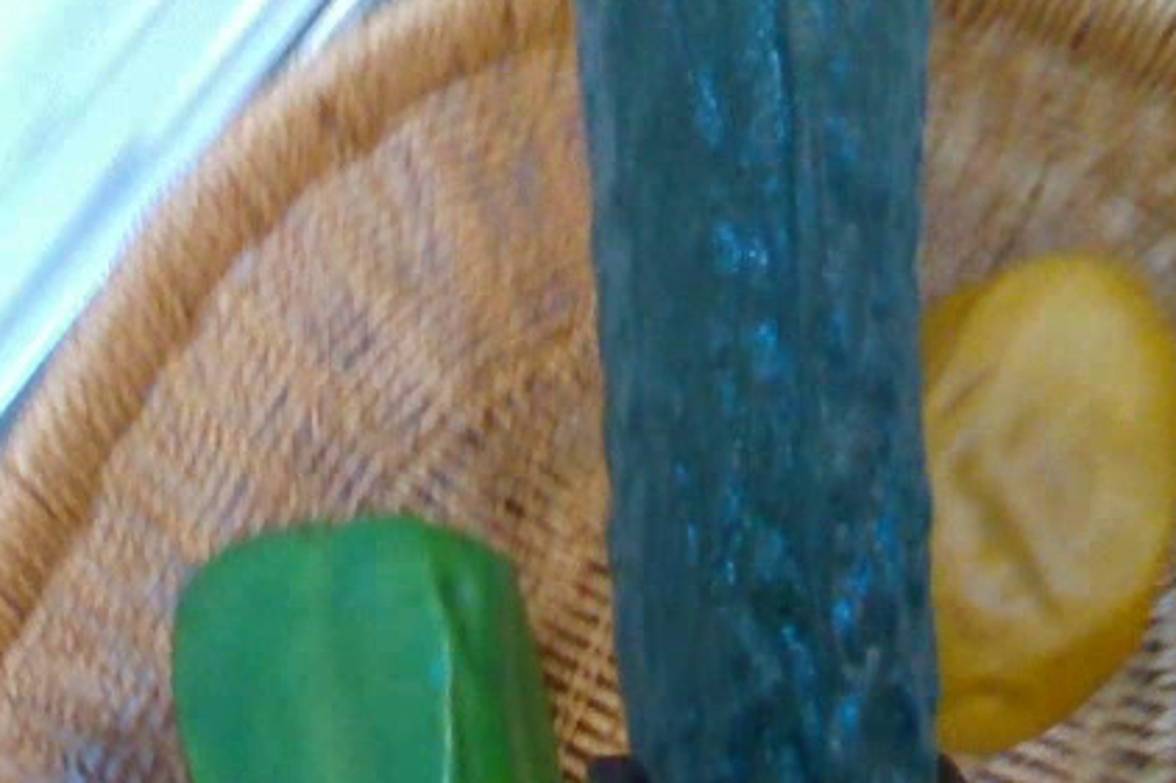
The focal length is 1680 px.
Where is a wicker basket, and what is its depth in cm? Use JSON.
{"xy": [344, 327], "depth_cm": 36.7}
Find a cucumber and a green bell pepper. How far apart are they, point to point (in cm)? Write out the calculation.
Cucumber: pixel (753, 32), depth ≈ 14.1 cm
Green bell pepper: pixel (358, 661), depth ≈ 30.4 cm
Difference in the image plane ≈ 7.6 cm
Depth difference = 30.4 − 14.1 = 16.3 cm
Straight-line distance = √(difference in the image plane² + depth difference²) = √(7.6² + 16.3²) = 18.0 cm
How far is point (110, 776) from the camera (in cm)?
35.6
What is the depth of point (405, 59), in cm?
34.0
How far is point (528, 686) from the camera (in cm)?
31.7
